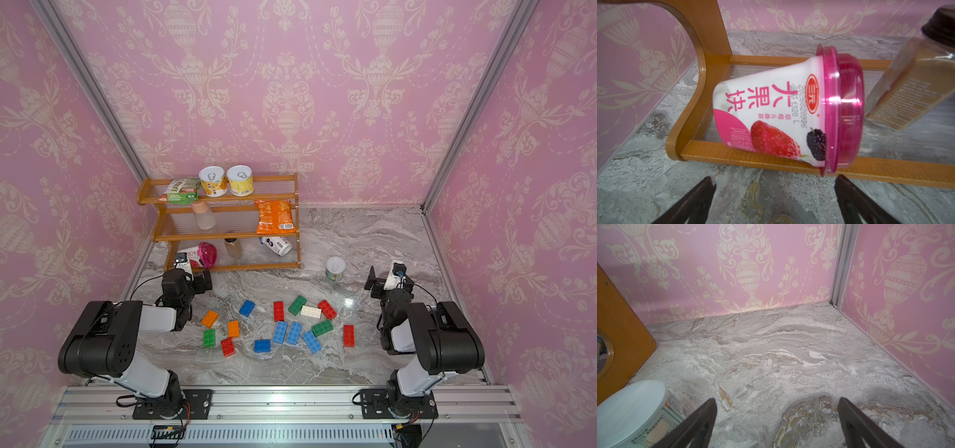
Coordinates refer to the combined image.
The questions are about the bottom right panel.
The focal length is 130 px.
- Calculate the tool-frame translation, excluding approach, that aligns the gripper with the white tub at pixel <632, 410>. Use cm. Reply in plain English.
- Move 15.0 centimeters to the left and 3.6 centimeters down.
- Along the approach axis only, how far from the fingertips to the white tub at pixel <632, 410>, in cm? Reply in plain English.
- I'd say 2.0 centimeters.
